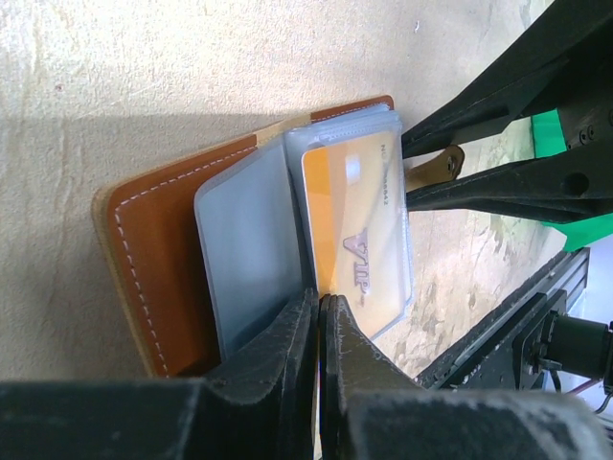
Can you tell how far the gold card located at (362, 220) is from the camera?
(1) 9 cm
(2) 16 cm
2

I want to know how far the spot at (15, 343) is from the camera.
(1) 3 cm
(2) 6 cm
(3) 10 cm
3

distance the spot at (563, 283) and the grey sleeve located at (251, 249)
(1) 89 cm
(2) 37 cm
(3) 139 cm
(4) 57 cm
4

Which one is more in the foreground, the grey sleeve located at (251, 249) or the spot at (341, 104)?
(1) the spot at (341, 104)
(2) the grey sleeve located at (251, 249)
2

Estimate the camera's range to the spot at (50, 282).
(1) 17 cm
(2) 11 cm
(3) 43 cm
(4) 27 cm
2

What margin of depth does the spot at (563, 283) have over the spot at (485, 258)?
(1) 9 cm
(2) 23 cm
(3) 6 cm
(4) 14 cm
2

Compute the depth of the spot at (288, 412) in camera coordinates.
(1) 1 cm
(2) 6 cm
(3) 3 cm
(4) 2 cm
2

